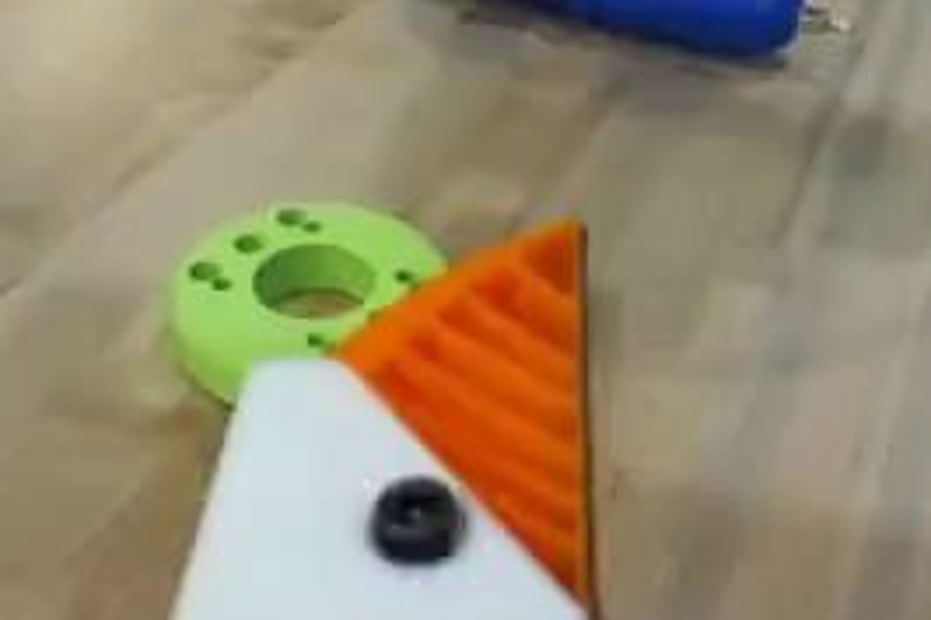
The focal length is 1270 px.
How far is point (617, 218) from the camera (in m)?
0.483
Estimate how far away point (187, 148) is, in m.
0.493
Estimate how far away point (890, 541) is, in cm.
36.8
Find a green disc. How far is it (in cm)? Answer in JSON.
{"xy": [281, 281], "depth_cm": 41.7}
